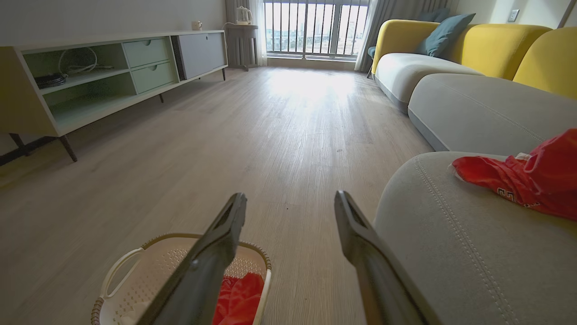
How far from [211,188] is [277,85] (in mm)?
1822

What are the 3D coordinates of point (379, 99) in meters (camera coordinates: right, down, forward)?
(0.825, -0.555, 1.987)

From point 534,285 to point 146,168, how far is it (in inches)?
47.88

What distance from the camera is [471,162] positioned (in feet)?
1.150

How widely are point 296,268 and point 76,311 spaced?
1.751 feet

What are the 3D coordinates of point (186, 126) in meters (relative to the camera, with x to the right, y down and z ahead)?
(-0.652, -0.232, 1.440)

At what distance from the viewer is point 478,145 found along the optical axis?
79.7 cm

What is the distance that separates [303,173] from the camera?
3.284ft

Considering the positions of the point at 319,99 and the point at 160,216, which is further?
the point at 319,99

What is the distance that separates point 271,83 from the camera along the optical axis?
2.518 metres

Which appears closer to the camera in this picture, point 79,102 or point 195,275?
point 195,275

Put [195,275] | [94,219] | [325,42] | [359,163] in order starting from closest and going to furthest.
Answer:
[195,275] → [94,219] → [359,163] → [325,42]

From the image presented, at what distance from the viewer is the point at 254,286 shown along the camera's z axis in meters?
0.472

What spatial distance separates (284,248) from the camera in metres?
0.662

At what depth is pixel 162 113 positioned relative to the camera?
1.648 metres

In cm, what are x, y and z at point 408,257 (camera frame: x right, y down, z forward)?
(20.8, 16.3, 37.9)

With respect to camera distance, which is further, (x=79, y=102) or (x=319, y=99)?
(x=319, y=99)

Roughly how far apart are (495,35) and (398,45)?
1.045m

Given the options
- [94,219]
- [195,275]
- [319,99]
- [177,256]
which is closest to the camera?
[195,275]

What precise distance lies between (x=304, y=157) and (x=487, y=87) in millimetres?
885

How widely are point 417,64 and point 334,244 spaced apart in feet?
4.926

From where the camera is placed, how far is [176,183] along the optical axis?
922 mm

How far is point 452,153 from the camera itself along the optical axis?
446 millimetres
